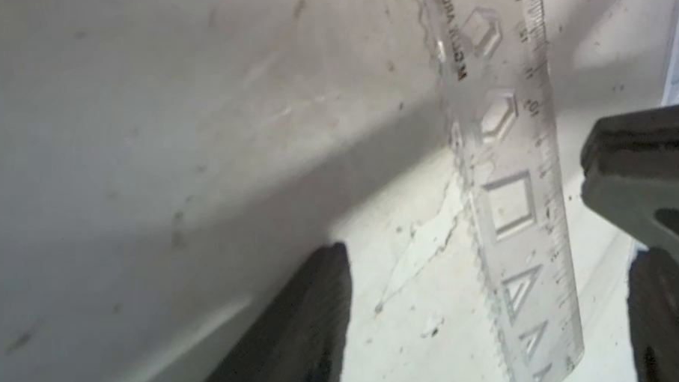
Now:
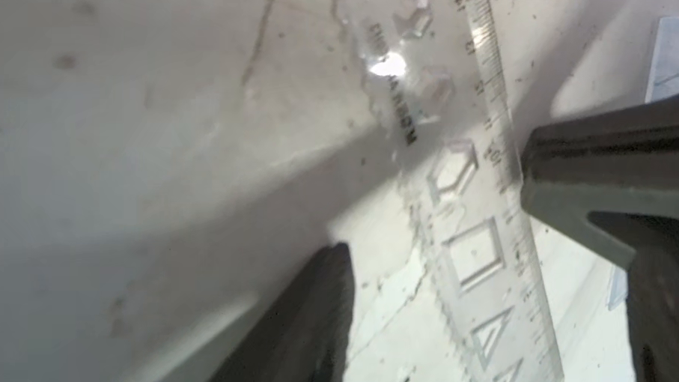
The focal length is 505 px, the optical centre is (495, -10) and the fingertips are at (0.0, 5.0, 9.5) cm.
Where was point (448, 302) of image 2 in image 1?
[483, 246]
